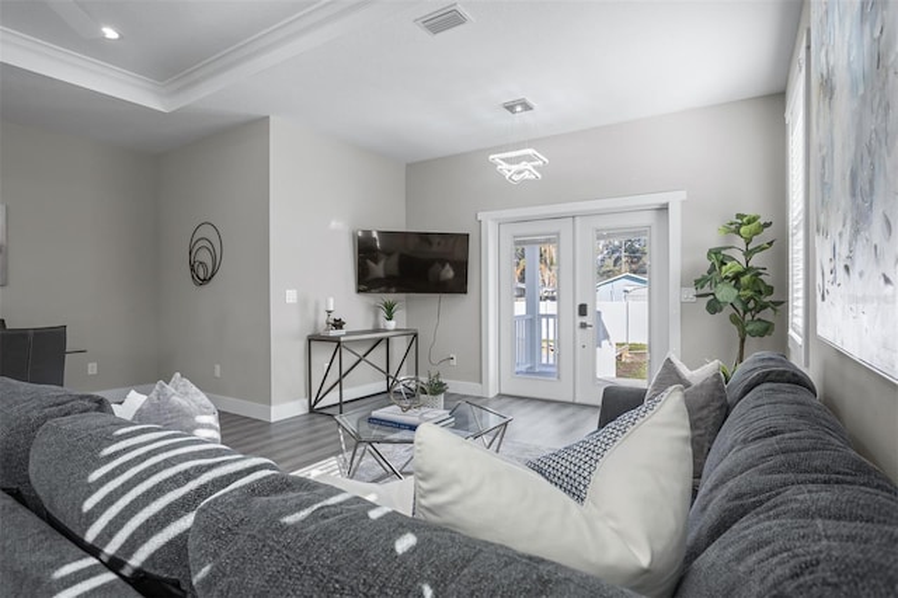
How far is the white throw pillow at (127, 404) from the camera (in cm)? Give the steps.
Edge pixels: (137, 391), (118, 417)
Physical span ≈ 10.7 cm
Span in the image = √((137 - 118)² + (417 - 391)²) = 32 px
Focal length ≈ 480 px
Depth = focal length · physical span / span in the image = 480 · 10.7 / 32 = 160.5 cm
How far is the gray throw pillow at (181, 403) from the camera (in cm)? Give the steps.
Edge pixels: (132, 417), (221, 440)
Physical span ≈ 28.8 cm
Span in the image = √((221 - 132)² + (440 - 417)²) = 92 px
Depth = focal length · physical span / span in the image = 480 · 28.8 / 92 = 150.3 cm
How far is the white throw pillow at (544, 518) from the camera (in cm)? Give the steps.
Edge pixels: (413, 490), (693, 490)
Physical span ≈ 38.6 cm
Span in the image = 693 - 413 = 280 px
Depth = focal length · physical span / span in the image = 480 · 38.6 / 280 = 66.2 cm
